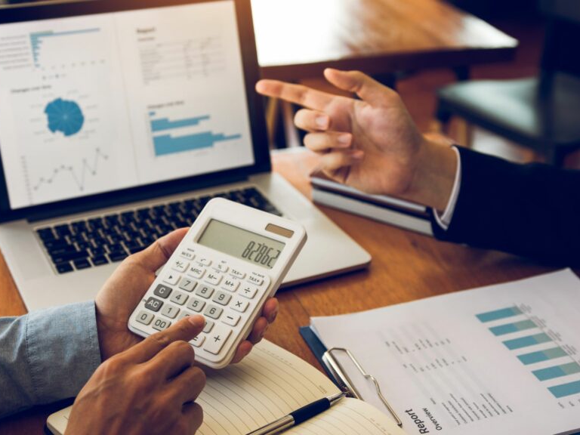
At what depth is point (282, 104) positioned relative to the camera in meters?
2.43

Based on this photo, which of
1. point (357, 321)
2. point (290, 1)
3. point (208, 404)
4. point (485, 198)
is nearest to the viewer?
point (208, 404)

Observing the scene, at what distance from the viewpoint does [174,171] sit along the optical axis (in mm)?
1019

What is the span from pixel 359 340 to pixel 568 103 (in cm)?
151

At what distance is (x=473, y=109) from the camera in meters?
1.99

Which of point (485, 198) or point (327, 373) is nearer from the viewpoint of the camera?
point (327, 373)

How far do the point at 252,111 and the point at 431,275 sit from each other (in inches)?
14.6

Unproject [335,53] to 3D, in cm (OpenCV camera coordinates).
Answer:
(10, -37, 156)

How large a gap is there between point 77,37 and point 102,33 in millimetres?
35

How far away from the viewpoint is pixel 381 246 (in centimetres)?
95

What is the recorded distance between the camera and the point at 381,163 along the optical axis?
0.96m

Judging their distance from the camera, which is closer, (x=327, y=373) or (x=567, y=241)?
(x=327, y=373)

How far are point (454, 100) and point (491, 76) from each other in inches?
66.4

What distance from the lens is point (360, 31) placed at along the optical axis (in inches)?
67.4

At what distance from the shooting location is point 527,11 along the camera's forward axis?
455cm

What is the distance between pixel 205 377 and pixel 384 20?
4.48ft

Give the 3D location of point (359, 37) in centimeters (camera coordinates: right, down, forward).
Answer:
(17, -43, 167)

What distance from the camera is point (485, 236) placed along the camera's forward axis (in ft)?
3.00

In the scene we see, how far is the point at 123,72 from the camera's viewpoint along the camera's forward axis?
967 mm

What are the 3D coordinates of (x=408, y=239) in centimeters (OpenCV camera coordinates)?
(16, 3, 97)

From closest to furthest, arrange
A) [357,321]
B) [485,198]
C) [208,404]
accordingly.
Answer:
[208,404]
[357,321]
[485,198]

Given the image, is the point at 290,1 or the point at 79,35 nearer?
the point at 79,35

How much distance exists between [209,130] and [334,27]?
808 millimetres
